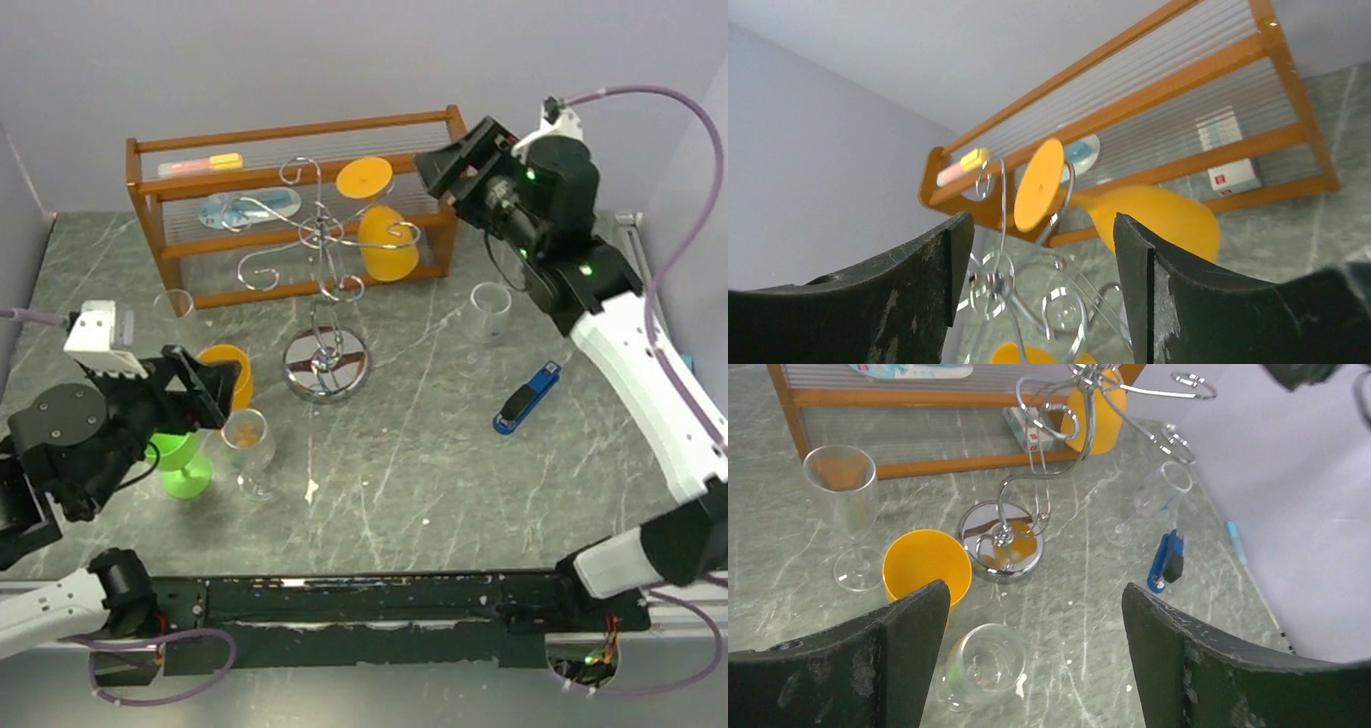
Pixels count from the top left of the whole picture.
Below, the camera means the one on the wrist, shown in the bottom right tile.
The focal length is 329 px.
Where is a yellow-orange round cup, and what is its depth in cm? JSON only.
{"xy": [925, 563], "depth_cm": 35.9}
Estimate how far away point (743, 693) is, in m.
0.051
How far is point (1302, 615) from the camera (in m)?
0.714
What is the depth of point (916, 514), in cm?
51.2
